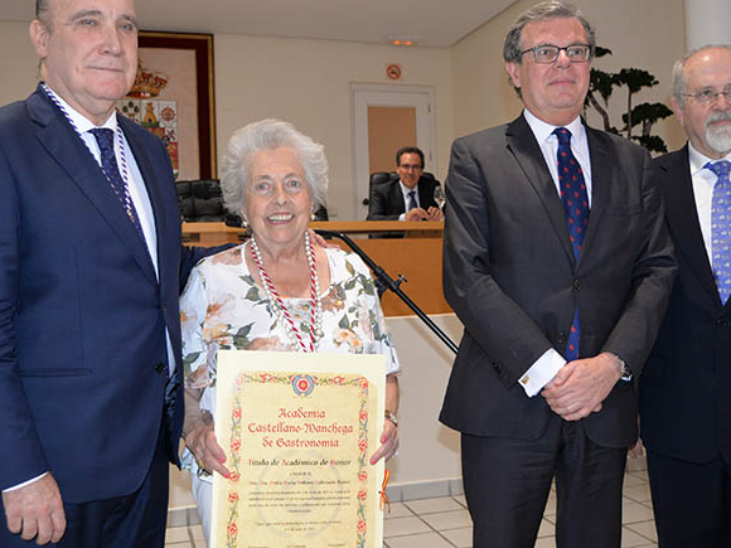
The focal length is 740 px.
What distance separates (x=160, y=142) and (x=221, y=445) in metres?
0.72

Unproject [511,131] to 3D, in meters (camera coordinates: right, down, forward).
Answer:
(0.37, -0.37, 1.89)

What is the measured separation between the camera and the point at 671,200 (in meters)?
2.02

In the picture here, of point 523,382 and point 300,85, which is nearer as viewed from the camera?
point 523,382

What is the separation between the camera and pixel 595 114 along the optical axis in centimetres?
715

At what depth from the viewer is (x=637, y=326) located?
1.72 m

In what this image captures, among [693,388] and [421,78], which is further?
[421,78]

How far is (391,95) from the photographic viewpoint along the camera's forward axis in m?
9.13

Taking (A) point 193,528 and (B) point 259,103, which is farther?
(B) point 259,103

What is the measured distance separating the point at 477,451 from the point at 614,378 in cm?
37

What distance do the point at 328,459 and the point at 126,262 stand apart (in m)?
0.56

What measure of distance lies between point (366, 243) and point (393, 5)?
4.51 metres

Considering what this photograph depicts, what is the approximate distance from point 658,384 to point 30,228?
157 centimetres

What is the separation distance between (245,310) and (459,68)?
26.5 ft

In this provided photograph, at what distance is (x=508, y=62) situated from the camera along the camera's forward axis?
6.45 ft

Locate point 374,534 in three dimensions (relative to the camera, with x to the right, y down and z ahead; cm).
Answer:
(2, 54, 153)

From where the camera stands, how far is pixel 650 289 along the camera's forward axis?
179 centimetres

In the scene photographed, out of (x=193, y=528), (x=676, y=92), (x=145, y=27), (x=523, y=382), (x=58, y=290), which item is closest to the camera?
(x=58, y=290)

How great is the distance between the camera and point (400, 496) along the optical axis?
398 cm

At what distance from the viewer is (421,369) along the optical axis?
395 cm

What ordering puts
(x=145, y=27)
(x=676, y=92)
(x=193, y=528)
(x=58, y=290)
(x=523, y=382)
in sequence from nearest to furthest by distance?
(x=58, y=290) < (x=523, y=382) < (x=676, y=92) < (x=193, y=528) < (x=145, y=27)

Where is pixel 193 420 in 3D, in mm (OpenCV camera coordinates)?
(-374, 318, 1613)

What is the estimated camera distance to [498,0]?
7.59m
